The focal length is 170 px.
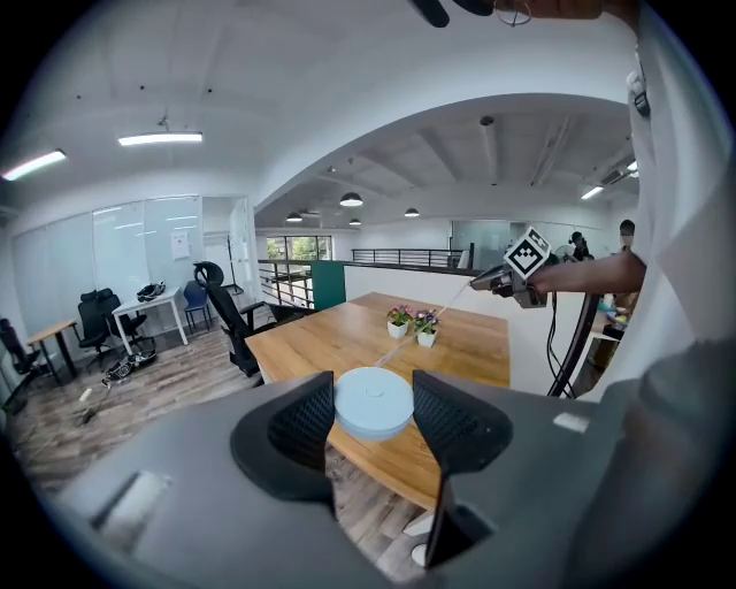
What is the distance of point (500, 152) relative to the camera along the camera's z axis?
3.048 meters

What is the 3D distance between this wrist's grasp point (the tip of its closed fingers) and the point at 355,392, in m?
0.026

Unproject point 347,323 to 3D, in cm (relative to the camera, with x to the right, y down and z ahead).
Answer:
(-12.4, 18.0, 89.0)

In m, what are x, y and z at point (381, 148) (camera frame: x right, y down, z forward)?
(0.240, -3.528, 3.652)

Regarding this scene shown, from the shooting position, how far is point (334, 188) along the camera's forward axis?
18.725ft

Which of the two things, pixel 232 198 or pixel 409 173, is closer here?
pixel 232 198

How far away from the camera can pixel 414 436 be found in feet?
1.041

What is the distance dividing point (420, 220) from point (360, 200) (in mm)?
4077

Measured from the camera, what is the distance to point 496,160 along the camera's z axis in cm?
334.7

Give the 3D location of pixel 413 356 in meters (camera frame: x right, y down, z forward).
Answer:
(0.157, 0.251, 0.619)

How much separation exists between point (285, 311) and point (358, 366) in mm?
1196

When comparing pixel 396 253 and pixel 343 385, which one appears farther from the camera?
pixel 396 253

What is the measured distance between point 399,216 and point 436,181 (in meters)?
2.142

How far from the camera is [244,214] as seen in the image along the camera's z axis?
2995 mm

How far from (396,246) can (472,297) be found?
275.04 inches

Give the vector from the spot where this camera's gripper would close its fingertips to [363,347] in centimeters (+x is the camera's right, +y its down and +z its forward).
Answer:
(-3.9, 18.4, 57.1)

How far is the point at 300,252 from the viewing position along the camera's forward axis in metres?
6.740

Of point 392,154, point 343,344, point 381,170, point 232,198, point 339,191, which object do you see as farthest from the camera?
point 339,191

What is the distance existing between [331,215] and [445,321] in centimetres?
670.9

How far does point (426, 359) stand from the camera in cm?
59.6

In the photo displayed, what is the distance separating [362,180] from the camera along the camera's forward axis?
5440 millimetres

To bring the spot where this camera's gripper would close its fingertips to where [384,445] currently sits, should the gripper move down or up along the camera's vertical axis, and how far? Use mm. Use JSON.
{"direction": "down", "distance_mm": 285}

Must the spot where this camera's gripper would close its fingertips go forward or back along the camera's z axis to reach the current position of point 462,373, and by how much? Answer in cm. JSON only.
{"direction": "forward", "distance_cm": 39.8}

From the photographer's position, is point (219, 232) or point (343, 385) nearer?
point (343, 385)

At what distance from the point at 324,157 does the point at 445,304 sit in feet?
6.113

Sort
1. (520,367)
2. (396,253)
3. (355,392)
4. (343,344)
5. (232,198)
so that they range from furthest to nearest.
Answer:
1. (396,253)
2. (232,198)
3. (520,367)
4. (343,344)
5. (355,392)

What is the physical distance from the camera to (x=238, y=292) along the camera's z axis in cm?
436.1
